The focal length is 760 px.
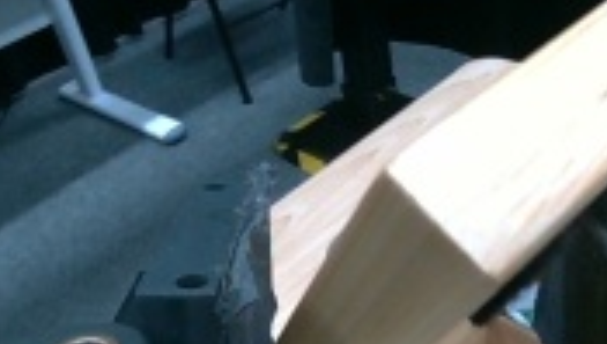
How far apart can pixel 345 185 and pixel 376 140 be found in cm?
5.8

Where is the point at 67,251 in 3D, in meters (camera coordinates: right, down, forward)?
(-0.499, 0.173, 1.634)

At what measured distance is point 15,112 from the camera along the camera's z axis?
7.242 ft

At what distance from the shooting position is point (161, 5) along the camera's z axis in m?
2.52

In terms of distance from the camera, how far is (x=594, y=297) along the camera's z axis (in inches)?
3.42

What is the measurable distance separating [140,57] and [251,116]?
584 millimetres

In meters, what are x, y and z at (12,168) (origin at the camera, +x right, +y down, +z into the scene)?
(-0.730, -0.004, 1.963)

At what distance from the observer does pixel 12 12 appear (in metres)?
1.98

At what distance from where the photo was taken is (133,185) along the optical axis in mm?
1801

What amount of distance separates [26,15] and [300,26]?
2.696ft

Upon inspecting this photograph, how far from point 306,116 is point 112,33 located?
0.84 m

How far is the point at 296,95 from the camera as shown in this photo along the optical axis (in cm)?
202.5

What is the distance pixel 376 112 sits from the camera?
1.65m

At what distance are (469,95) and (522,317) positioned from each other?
0.33 m

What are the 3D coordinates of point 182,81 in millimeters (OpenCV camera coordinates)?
(-337, -250, 2196)

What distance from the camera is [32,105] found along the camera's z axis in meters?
2.22

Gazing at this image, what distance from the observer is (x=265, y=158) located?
5.897ft

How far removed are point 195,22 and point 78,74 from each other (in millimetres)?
542
